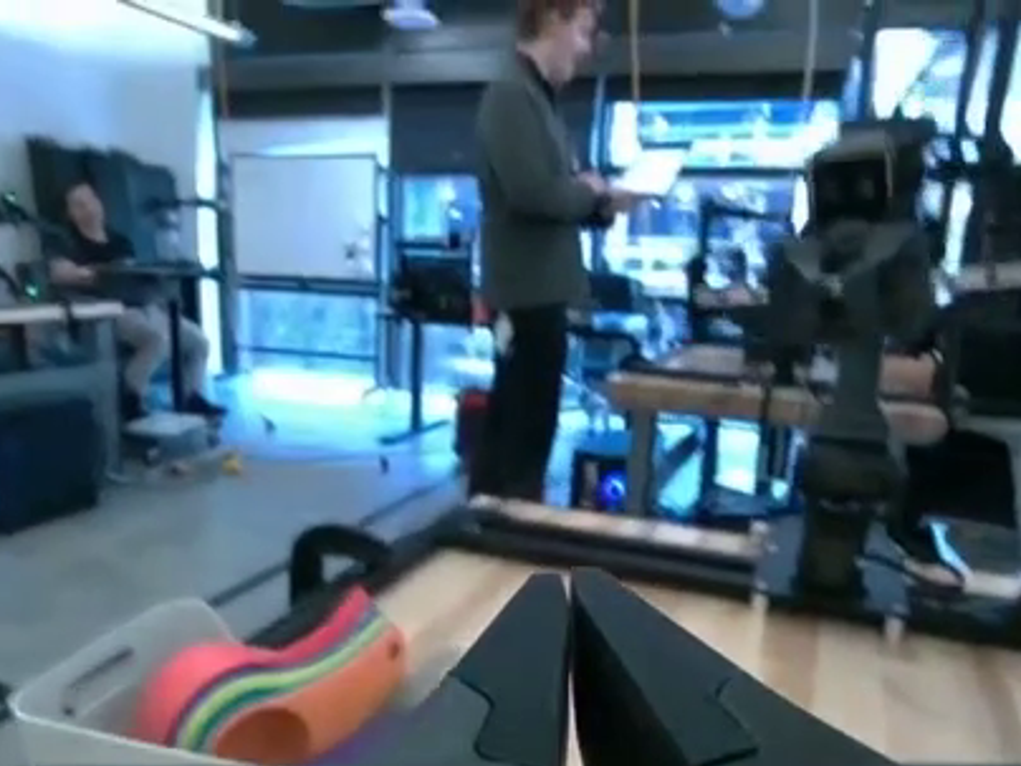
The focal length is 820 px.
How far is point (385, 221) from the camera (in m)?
5.20
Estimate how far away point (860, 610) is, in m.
0.68
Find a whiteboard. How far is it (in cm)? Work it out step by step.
Location: (304, 193)
Edges: (305, 155), (305, 276)
Span in pixels = 276 - 155 = 121 px
Real span ≈ 77.7 cm
Depth = focal length × real span / span in pixels = 820 × 77.7 / 121 = 526.6 cm
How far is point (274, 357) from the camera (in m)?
5.57
